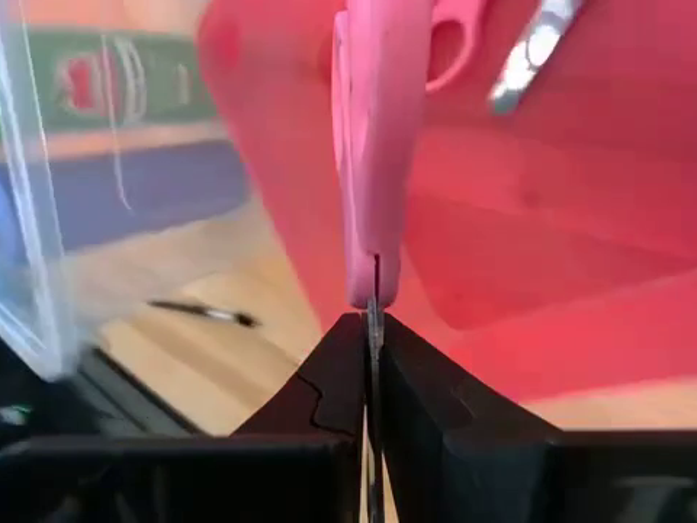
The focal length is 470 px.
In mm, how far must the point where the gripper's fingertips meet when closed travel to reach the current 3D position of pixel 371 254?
26

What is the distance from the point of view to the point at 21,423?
28.20 inches

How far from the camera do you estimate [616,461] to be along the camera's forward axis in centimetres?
3.5

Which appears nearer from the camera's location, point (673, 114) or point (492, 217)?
point (673, 114)

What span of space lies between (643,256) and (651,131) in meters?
0.05

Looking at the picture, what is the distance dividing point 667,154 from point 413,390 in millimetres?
153

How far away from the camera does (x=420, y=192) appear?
23.2 centimetres

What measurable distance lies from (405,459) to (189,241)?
0.32m

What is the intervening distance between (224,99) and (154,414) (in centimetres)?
40.7

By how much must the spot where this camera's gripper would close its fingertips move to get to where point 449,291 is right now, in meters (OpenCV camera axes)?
(0.044, -0.003, 0.129)

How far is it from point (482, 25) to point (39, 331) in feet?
0.72

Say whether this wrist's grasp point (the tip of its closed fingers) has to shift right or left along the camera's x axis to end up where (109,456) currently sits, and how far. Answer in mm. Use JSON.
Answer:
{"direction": "left", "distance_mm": 23}

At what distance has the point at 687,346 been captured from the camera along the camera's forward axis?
0.601 feet

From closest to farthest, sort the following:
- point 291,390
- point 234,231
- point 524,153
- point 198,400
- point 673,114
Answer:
point 291,390
point 673,114
point 524,153
point 234,231
point 198,400

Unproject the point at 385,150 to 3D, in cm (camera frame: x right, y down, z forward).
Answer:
(0.6, -2.0, 8.3)

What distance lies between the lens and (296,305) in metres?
0.31

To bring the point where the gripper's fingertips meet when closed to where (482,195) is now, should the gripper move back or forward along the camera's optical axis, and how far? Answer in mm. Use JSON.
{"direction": "forward", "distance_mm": 104}

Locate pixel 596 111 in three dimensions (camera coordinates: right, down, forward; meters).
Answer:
(0.092, -0.056, 0.178)

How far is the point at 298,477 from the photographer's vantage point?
0.03 meters

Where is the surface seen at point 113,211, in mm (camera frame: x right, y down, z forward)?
(-121, -26, 238)

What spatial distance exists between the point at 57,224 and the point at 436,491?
0.15 meters

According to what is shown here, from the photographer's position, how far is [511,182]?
20.4cm

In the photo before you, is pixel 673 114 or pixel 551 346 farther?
pixel 551 346

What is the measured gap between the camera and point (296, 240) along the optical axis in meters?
0.20

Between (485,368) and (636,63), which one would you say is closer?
(636,63)

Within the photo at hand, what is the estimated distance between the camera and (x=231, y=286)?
34.8 cm

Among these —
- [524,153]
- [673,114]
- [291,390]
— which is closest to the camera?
[291,390]
